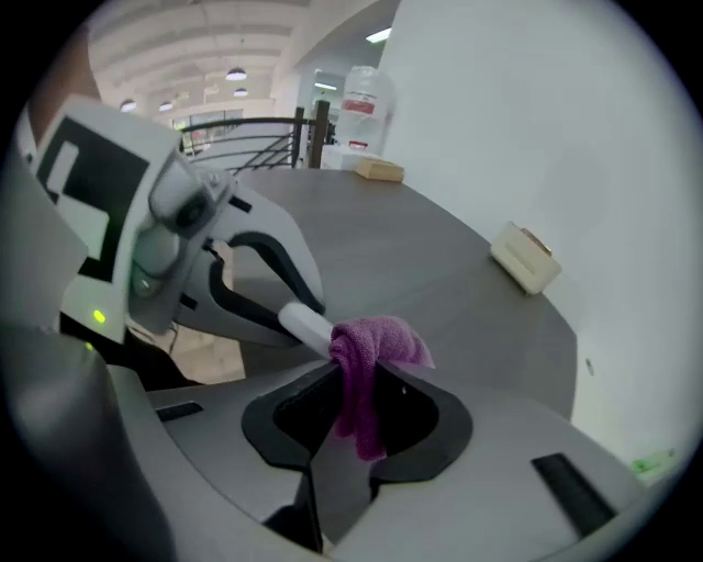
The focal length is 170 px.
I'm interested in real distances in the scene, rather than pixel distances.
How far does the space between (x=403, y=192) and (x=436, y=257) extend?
0.464 metres

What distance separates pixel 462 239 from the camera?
0.490 metres

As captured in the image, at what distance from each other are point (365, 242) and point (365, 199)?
0.260m

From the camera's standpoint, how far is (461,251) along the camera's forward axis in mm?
429

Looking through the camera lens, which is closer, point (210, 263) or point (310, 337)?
point (210, 263)

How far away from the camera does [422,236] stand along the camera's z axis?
0.431 meters

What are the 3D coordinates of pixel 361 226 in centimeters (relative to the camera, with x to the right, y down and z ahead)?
(0.9, -12.8, 39.7)

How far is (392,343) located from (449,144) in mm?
849

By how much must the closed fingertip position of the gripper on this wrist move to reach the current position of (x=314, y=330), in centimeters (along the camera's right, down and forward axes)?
(-2.4, -1.6, 0.5)

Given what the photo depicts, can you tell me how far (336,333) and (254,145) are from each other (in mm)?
2922

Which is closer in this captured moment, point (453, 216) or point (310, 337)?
point (310, 337)

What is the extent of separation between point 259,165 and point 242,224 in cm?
291.7

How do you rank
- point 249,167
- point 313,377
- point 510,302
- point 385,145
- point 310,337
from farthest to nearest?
point 249,167 > point 385,145 > point 510,302 > point 310,337 > point 313,377

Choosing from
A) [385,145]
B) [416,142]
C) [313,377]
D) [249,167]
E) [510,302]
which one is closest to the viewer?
[313,377]

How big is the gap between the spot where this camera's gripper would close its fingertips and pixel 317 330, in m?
0.027

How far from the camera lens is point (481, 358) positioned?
212 mm

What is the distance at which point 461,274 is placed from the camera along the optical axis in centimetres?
35.1

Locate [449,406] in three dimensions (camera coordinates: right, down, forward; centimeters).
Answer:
(3.5, 4.9, 4.9)

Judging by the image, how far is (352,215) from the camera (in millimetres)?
426

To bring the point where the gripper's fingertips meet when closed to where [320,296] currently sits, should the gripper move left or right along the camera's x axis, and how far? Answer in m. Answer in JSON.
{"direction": "left", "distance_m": 0.024}

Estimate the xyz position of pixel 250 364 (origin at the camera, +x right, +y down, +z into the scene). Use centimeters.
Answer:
(-12.1, 9.8, 15.6)

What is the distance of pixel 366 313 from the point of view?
234 millimetres

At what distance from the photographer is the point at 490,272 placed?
1.288 feet

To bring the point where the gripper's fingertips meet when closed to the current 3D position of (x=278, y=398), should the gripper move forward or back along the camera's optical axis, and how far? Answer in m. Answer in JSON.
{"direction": "back", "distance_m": 0.050}

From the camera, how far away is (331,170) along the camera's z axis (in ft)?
2.368

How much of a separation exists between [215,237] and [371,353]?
0.117 metres

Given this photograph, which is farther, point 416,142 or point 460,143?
point 416,142
